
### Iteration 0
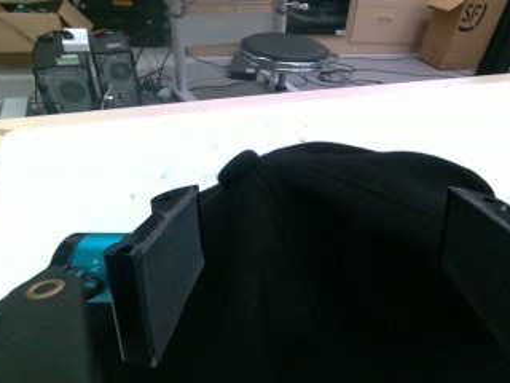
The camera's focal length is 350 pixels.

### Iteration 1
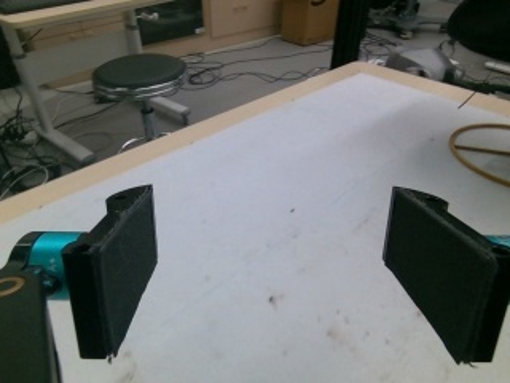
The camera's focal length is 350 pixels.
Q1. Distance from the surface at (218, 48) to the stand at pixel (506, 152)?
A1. Around 2.75 m.

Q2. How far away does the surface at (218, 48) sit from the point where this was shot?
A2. Depth: 2.88 m.

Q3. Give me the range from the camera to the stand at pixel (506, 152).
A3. Around 0.46 m.

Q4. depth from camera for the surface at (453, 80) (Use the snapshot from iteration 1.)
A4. Roughly 1.88 m from the viewpoint.

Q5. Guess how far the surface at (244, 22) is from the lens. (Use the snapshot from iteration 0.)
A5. Close to 1.80 m.

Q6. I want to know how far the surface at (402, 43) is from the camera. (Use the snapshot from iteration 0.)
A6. About 2.92 m from the camera.

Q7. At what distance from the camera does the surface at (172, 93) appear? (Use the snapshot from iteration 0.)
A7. About 1.88 m.

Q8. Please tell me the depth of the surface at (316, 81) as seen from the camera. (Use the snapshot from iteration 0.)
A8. It's 2.26 m away.

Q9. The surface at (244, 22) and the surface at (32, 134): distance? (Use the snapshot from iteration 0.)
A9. Looks like 1.66 m.

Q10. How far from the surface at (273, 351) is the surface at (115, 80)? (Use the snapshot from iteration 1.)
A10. Roughly 1.03 m.

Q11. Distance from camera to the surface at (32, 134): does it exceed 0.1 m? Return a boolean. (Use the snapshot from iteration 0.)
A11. true

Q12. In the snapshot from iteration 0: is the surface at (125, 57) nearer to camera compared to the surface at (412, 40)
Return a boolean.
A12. true

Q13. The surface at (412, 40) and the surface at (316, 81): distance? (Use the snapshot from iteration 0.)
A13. I'd say 1.34 m.

